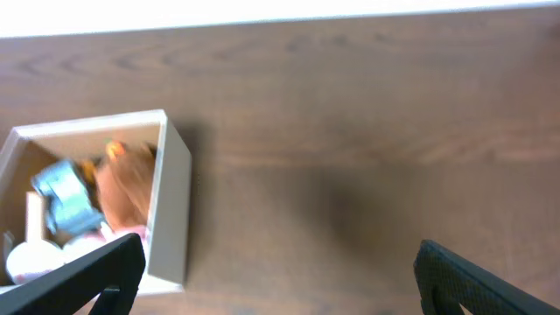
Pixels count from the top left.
- Robot self-check: advance 8.4 centimeters in gripper direction; still short of the brown plush?
- yes
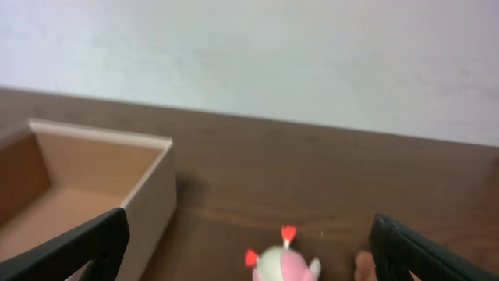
- Robot self-check: advance 4 centimeters in gripper direction; still short of the white-and-pink toy?
- yes
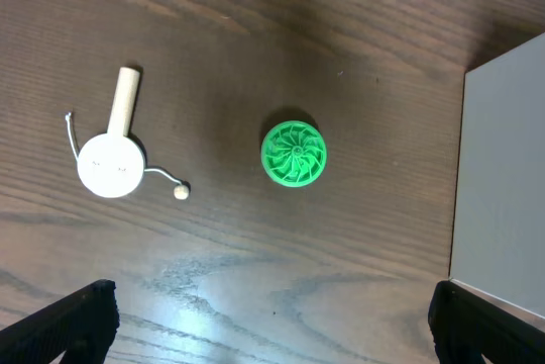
- Robot self-check: advance 40 centimeters in gripper direction; still short of the little rattle drum?
- no
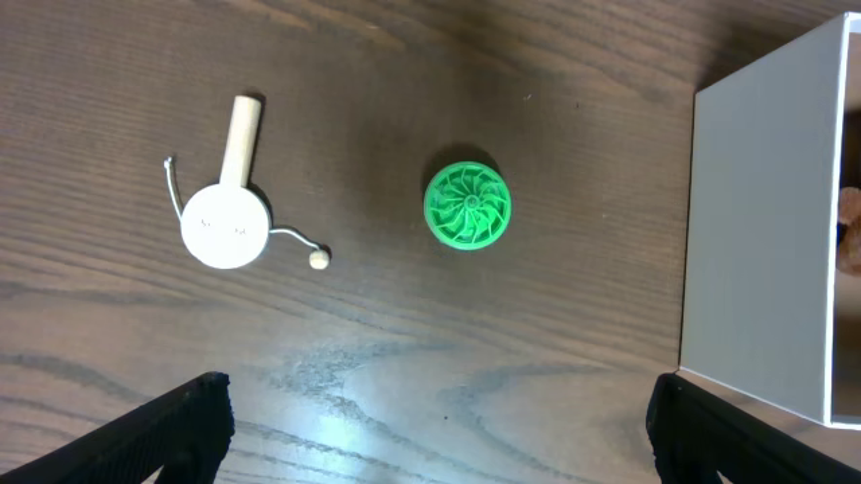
- Robot self-check: advance 36 centimeters in gripper direction; still short of the little rattle drum?
- no
